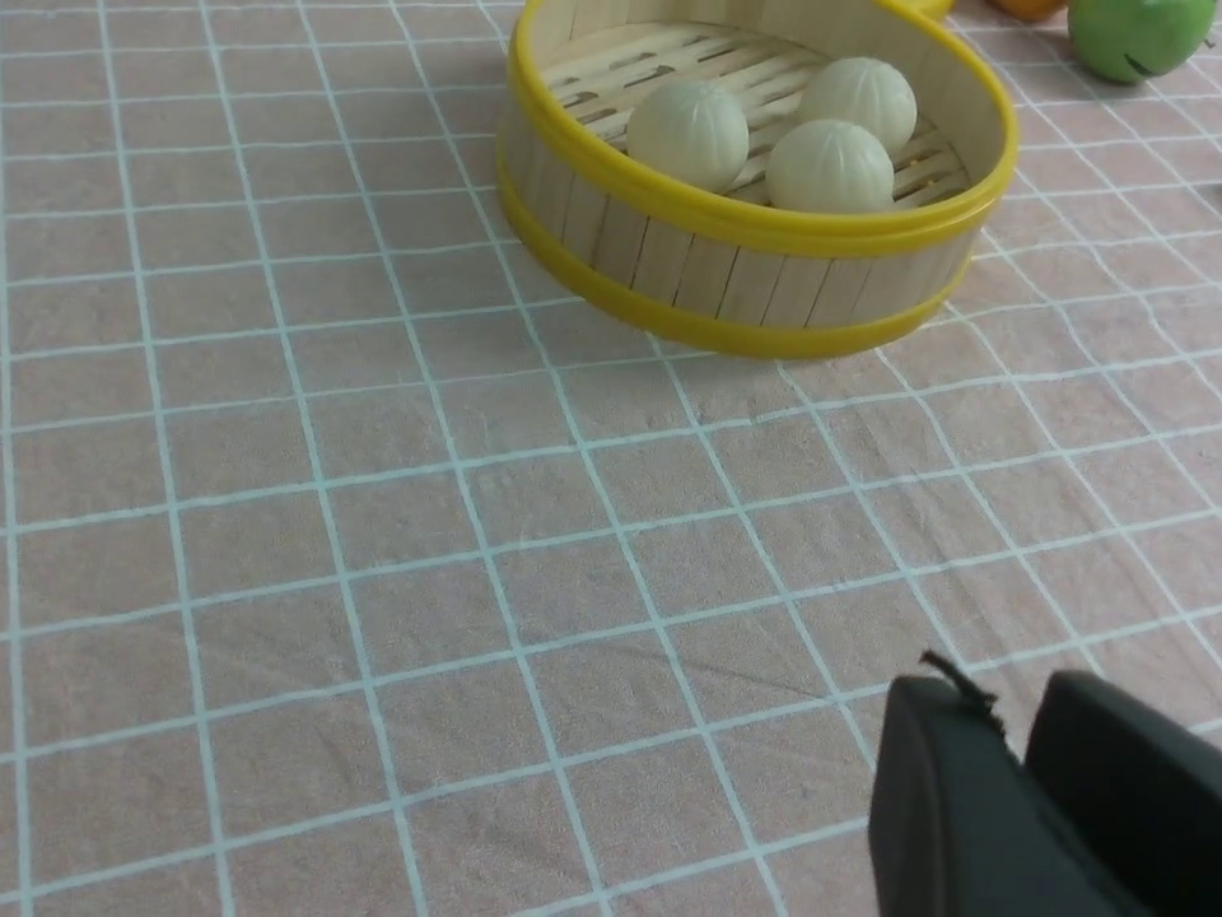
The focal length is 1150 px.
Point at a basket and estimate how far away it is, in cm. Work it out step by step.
Position in the image: (746, 278)
Edge pixels: (498, 178), (1010, 178)
Size in pixels = 1010 - 498 = 512 px
Real size ≈ 21.5 cm
Distance = focal length * real size / size in pixels = 1150 * 21.5 / 512 = 48.3 cm
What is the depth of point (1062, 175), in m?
0.64
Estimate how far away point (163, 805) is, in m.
0.32
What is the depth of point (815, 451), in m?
0.46
